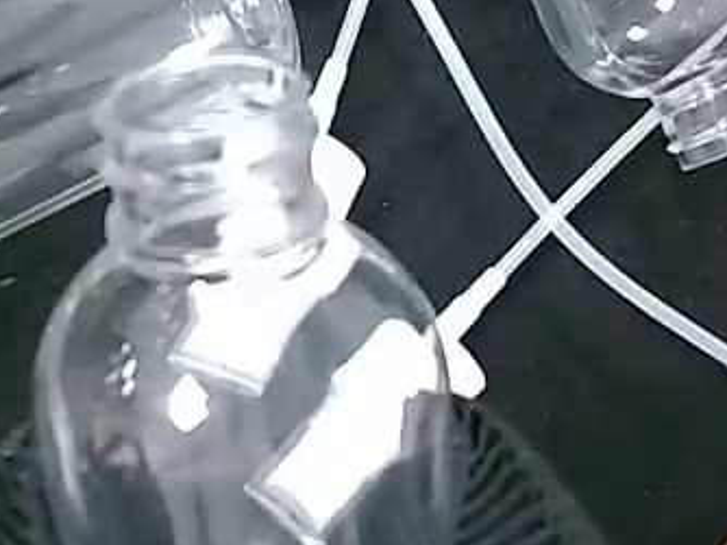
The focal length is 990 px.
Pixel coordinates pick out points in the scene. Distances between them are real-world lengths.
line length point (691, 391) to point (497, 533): 4.0 inches
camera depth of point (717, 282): 7.8 inches
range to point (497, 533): 4.2 inches
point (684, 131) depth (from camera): 7.3 inches
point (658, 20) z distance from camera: 6.9 inches
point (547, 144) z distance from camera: 7.6 inches
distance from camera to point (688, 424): 7.7 inches
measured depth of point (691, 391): 7.7 inches
